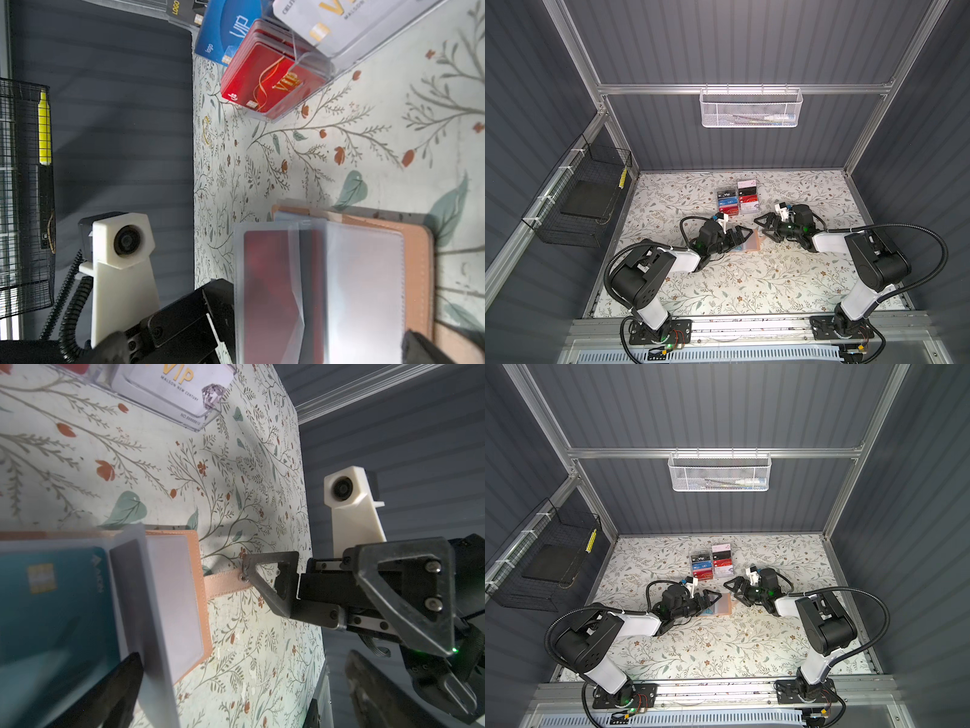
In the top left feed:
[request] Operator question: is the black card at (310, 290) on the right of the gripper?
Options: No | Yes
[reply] Yes
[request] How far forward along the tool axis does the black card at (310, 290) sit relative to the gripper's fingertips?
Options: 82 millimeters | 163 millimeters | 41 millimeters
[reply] 82 millimeters
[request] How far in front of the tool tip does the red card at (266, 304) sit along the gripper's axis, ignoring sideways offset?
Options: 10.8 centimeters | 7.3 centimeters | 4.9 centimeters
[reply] 7.3 centimeters
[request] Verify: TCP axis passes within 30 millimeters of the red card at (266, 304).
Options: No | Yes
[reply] No
